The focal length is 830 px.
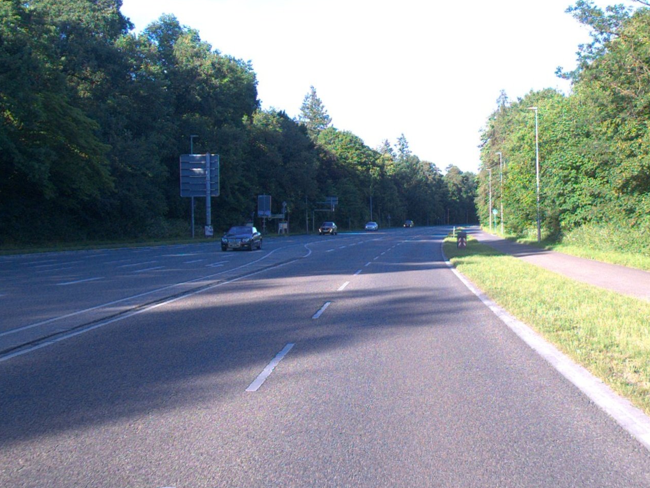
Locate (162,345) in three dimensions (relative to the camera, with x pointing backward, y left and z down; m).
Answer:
(-11.05, 2.10, 1.25)

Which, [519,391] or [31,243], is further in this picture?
[31,243]

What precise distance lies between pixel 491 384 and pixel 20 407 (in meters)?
4.34

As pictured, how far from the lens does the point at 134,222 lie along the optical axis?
200 feet

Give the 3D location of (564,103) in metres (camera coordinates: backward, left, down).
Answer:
(-52.15, -15.47, -8.63)

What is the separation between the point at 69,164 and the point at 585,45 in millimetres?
30718

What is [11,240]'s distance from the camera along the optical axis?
160 feet

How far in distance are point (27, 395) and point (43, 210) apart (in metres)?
45.1

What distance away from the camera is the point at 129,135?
5851cm

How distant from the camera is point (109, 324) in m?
13.3

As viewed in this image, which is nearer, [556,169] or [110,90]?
[556,169]

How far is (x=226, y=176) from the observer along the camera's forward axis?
263ft

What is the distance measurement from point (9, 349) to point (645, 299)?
11.7 meters

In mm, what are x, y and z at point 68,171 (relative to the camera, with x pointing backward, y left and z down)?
(-48759, 14605, -3958)

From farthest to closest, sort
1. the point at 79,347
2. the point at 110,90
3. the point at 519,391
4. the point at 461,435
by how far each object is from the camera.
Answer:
the point at 110,90 > the point at 79,347 > the point at 519,391 > the point at 461,435

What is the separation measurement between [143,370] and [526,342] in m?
5.17

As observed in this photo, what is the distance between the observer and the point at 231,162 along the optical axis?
248ft

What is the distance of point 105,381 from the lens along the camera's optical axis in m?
8.59

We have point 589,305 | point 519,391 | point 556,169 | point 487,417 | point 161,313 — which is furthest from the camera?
point 556,169

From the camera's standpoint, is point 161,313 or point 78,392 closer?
point 78,392

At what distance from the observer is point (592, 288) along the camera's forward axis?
1960 centimetres

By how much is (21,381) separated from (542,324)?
752cm

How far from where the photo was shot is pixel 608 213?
39648 millimetres
